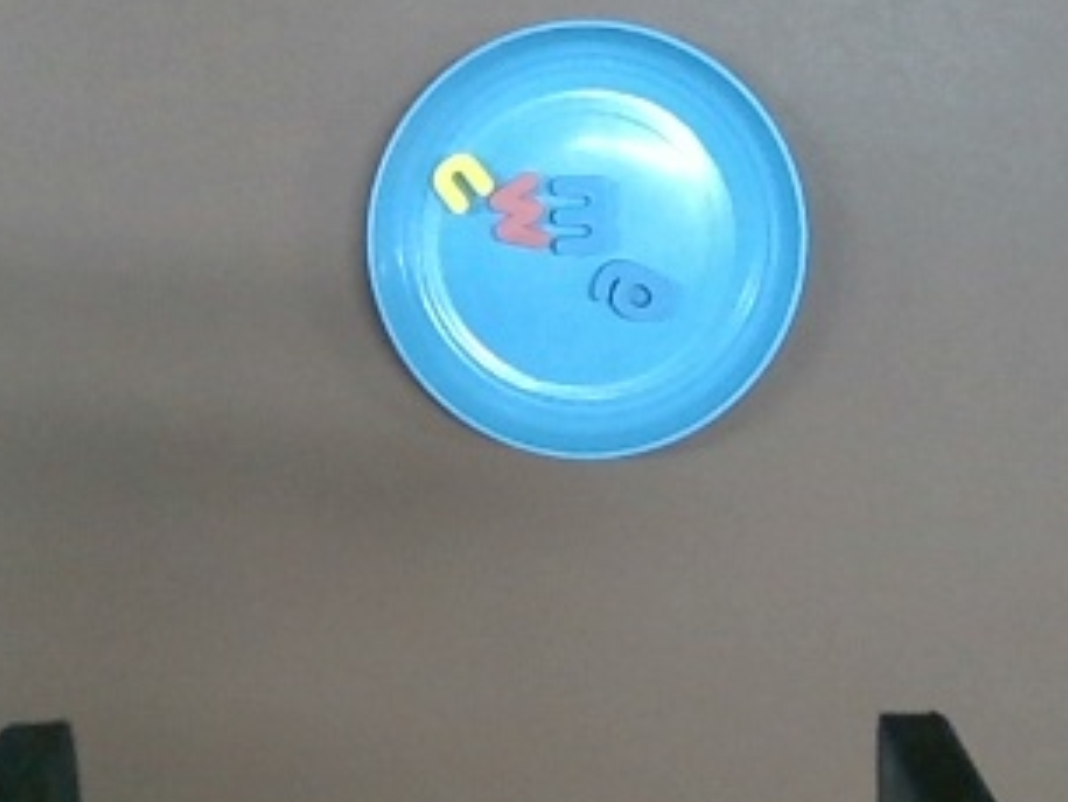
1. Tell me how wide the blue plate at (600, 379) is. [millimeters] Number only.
198
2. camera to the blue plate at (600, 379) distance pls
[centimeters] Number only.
63.1
